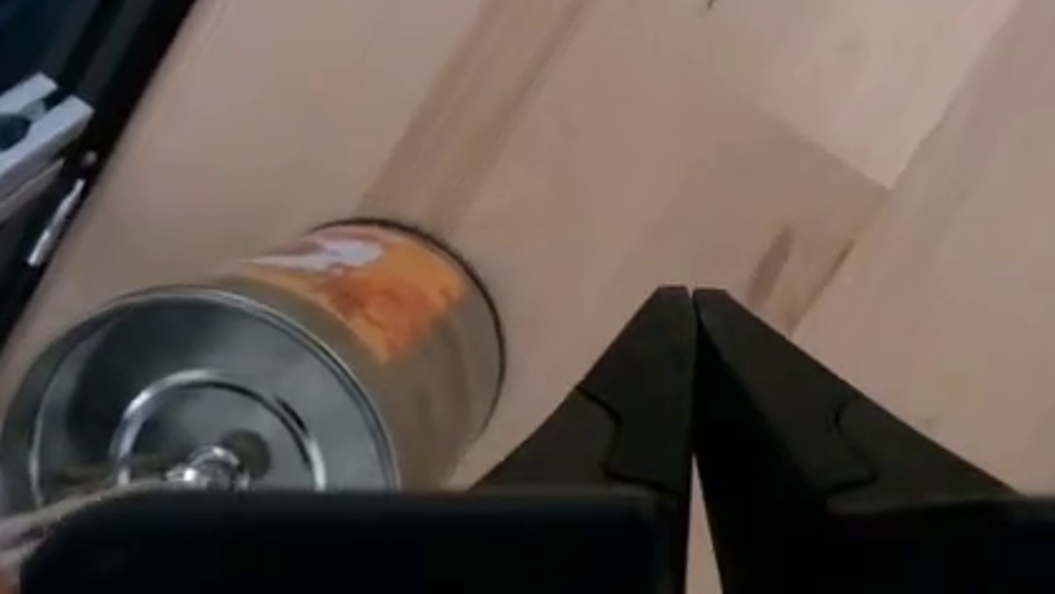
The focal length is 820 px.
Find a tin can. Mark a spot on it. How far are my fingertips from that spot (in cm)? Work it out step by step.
Where the fingertips would meet: at (700, 323), depth: about 10.9 cm
Tin can: at (298, 373), depth: about 14.7 cm
Ahead = object depth - fingertip depth = 14.7 - 10.9 = 3.8 cm
Right of the fingertips: about -6.9 cm
Down from the fingertips: about 1.6 cm
Distance = sqrt(ahead^2 + right^2 + down^2) = sqrt(3.8^2 + (-6.9)^2 + 1.6^2) = 8.0 cm
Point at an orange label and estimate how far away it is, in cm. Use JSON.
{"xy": [358, 268], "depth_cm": 18.3}
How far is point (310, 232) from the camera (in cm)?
23.1
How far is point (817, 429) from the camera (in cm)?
6.8
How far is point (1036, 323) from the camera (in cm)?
22.2
